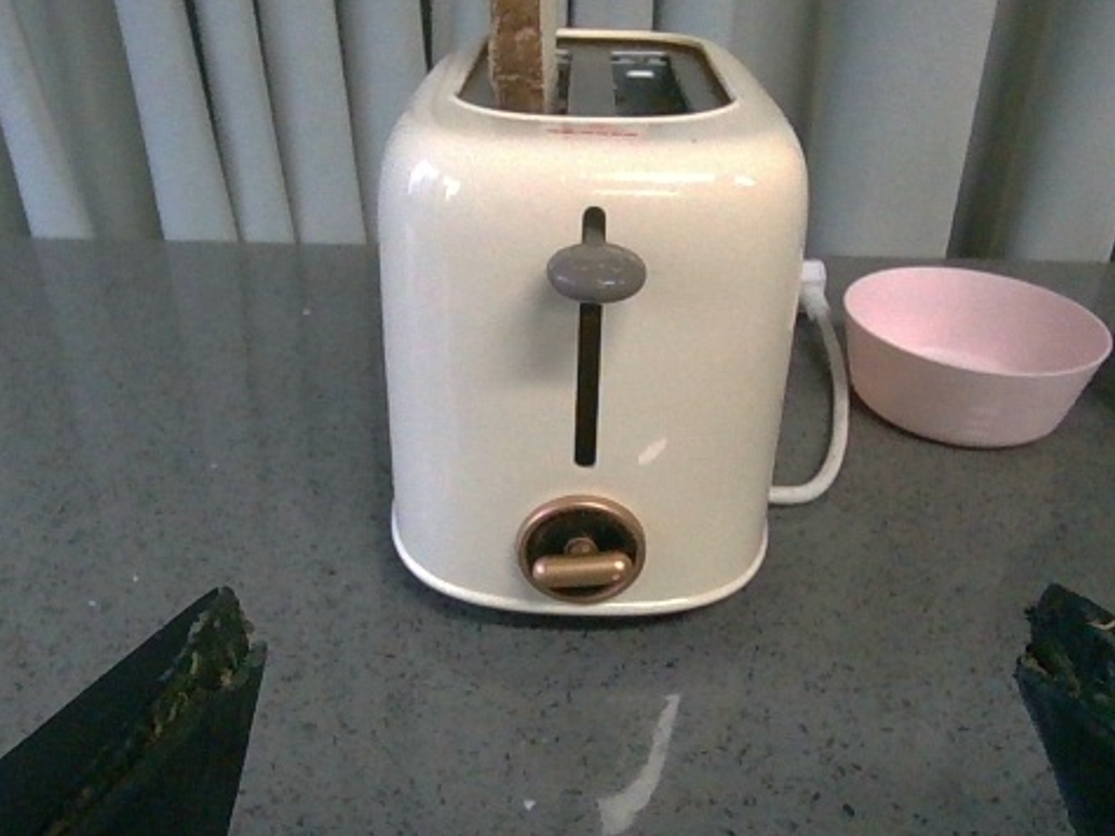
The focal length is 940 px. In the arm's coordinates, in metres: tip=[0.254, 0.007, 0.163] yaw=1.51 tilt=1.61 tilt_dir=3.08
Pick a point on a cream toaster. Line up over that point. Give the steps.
Cream toaster: pixel (592, 355)
Where the gripper would land: below the picture
Gap right in the picture ≈ 0.008 m
Gap up in the picture ≈ 0.153 m
Picture right, in the arm's axes = (cos(yaw), sin(yaw)) = (cos(1.51), sin(1.51)) = (0.061, 0.998)
Picture up, in the arm's axes = (-sin(yaw), cos(yaw)) = (-0.998, 0.061)
Move = gap right × picture right + gap up × picture up = 0.008 × (0.061, 0.998) + 0.153 × (-0.998, 0.061) = (-0.152, 0.017) m
Target = tip + move = (0.254, 0.007) + (-0.152, 0.017) = (0.102, 0.024) m
Distance to move = √((-0.152)² + 0.017²) = 0.153 m
Lined up to begin with (within 0.02 m)? 0.153 ≥ 0.02, so no
